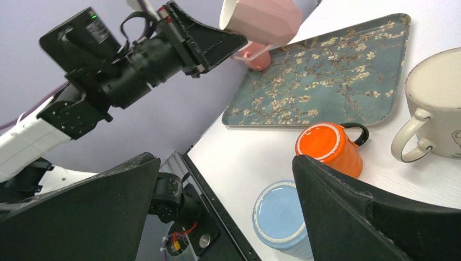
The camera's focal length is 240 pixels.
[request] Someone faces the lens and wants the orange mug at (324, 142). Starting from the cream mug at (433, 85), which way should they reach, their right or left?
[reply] Right.
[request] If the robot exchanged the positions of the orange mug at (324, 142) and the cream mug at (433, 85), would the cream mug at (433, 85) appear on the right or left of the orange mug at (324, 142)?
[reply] Left.
